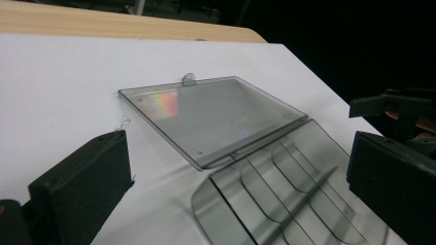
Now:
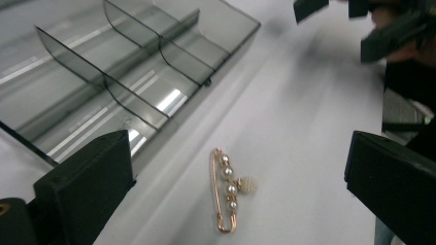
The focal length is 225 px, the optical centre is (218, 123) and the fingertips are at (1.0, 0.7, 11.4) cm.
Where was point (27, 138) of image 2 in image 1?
out of view
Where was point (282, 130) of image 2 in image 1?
out of view
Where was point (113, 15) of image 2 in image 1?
[274, 145]
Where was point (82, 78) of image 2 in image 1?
[260, 207]
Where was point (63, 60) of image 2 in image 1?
[246, 181]
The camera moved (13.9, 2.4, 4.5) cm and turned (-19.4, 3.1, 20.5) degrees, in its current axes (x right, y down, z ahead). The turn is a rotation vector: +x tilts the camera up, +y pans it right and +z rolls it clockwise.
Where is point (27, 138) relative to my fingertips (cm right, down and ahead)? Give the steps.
In image 1: out of view, so can't triangulate
Depth ≈ 13.8 cm
Right of the camera ≈ -11.9 cm
Down from the camera ≈ 0.9 cm
From the fingertips = (right, down, depth) - fingertips = (-11.9, 0.9, 13.8) - (1.0, 0.7, 11.4) = (-12.9, 0.2, 2.4) cm
Between the fingers? no
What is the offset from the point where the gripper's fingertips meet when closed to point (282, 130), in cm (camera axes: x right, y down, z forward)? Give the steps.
In image 1: out of view, so can't triangulate
Depth ≈ 20.1 cm
Right of the camera = (x - centre x) × depth / focal length = (282 - 218) × 20.1 / 225 = 5.7 cm
Down from the camera = (y - centre y) × depth / focal length = (130 - 123) × 20.1 / 225 = 0.6 cm
From the fingertips = (right, down, depth) - fingertips = (5.7, 0.6, 20.1) - (1.0, 0.7, 11.4) = (4.7, -0.1, 8.7) cm
Between the fingers? no
